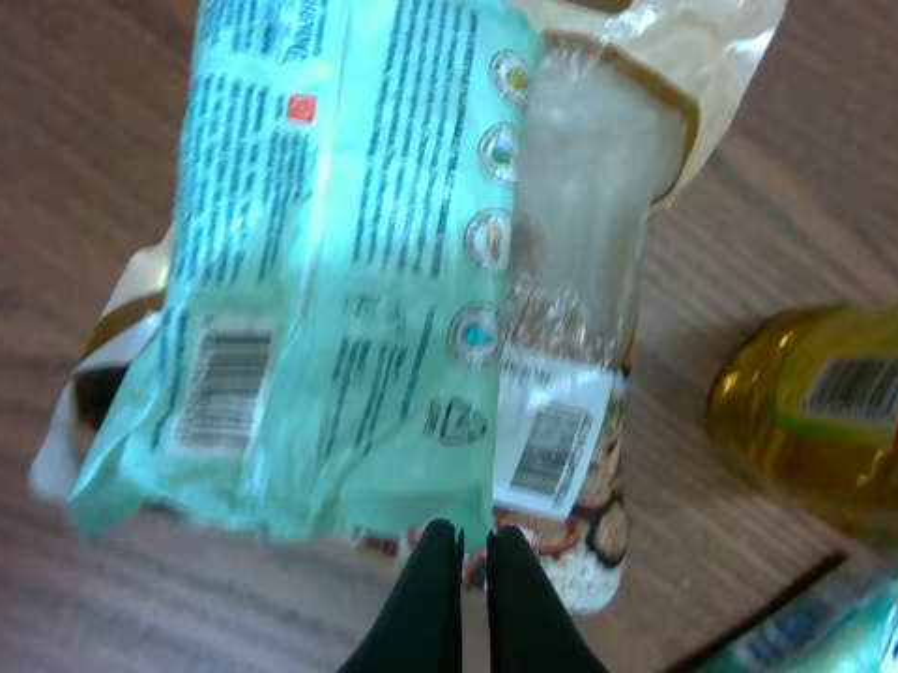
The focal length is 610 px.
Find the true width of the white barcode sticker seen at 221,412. I'd put it at 1.3 cm.
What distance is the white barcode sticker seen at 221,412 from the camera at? Close to 11.5 cm.
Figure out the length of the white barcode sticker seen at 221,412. 2.7 cm end to end.
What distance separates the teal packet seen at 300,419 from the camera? Roughly 11.6 cm.
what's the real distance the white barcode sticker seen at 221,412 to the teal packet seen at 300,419 It comes to 1.5 cm.
